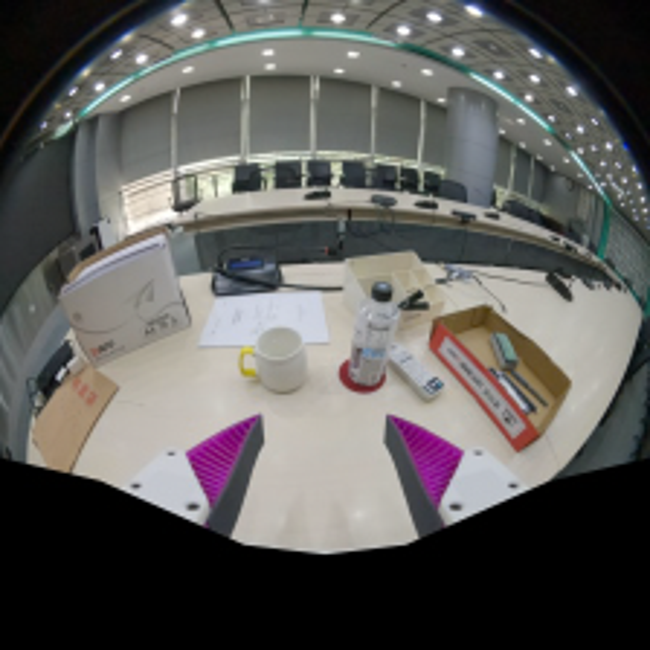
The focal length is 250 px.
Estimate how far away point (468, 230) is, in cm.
189.6
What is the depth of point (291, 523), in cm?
25.5
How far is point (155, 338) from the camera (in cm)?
51.2
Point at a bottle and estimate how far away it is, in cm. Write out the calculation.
Position in the image: (378, 320)
Opposite edges: (354, 328), (393, 339)
Apparent span = √((393 - 354)² + (339 - 328)²) = 41 px
True span ≈ 6.2 cm
Depth = focal length × true span / apparent span = 250 × 6.2 / 41 = 37.8 cm
